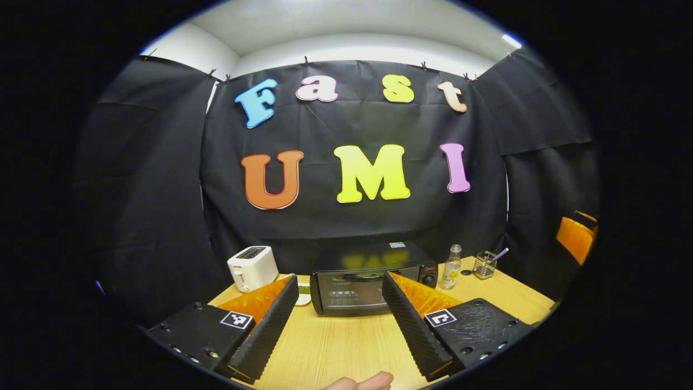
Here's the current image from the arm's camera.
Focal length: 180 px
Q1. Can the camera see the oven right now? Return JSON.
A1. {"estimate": true}

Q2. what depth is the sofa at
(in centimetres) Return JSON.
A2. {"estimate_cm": null}

